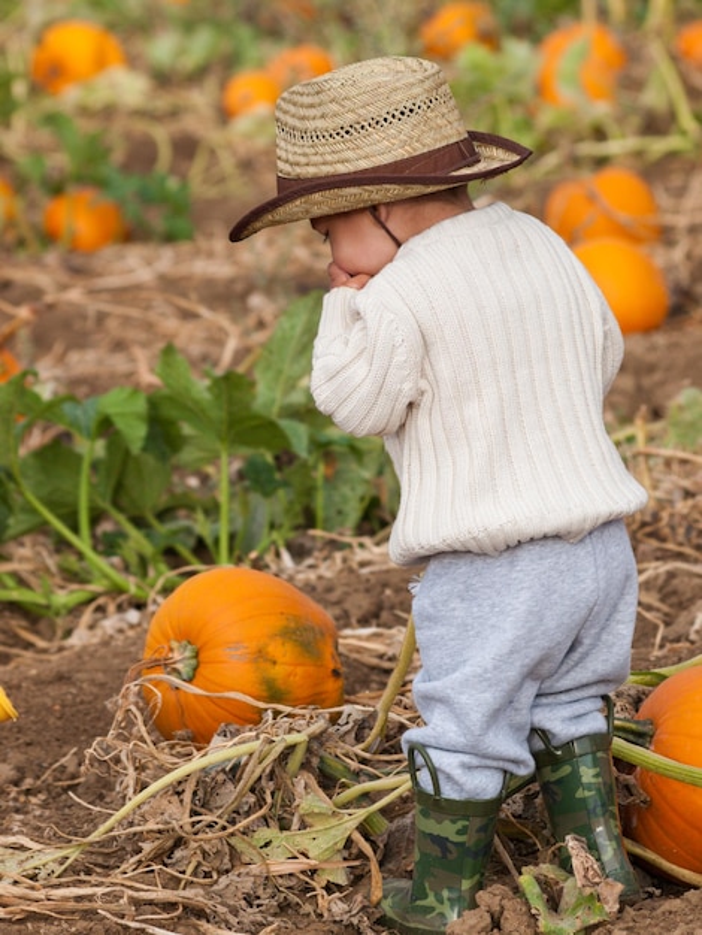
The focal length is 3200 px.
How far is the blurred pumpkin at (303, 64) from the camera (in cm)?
1785.9
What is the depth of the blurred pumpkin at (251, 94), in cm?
1807.8
